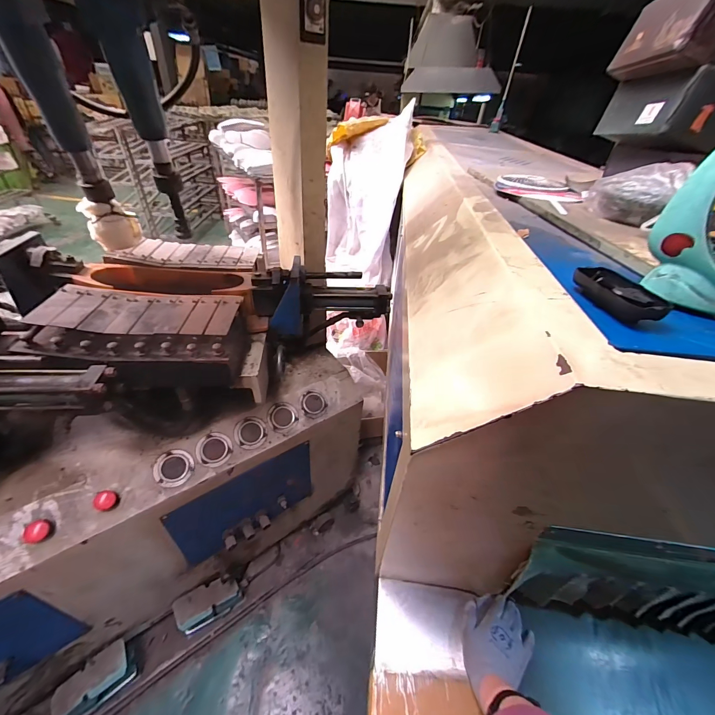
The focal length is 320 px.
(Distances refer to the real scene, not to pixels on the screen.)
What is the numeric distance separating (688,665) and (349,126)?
2.277 metres

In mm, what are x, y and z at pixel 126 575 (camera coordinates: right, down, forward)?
(-620, 584, 868)

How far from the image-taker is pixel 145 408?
0.818 metres

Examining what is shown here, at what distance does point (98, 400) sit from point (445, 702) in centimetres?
79.0

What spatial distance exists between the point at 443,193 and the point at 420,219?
112mm

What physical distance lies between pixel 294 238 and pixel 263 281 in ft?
0.680

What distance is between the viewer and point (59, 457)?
782mm

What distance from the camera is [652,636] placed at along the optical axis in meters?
0.642

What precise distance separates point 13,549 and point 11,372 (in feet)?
1.256

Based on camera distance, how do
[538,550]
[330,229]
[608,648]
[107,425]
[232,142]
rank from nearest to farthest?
[538,550] < [608,648] < [107,425] < [330,229] < [232,142]

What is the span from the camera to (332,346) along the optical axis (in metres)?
1.842

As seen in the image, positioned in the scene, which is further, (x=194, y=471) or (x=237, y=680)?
(x=237, y=680)

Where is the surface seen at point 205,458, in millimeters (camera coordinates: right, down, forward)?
(-402, 267, 854)

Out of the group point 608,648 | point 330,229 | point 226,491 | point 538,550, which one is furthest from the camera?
point 330,229

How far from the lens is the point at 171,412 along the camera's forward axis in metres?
0.843

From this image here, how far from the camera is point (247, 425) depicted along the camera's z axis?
3.040ft

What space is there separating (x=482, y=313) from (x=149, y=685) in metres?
1.490

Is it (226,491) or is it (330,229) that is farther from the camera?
(330,229)

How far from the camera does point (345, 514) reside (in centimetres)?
151.5

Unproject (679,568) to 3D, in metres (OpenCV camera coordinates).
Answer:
(0.467, 0.307, 0.470)

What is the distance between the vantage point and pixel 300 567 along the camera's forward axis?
130.1cm

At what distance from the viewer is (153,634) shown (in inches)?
43.45

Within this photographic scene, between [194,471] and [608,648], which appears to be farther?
[194,471]
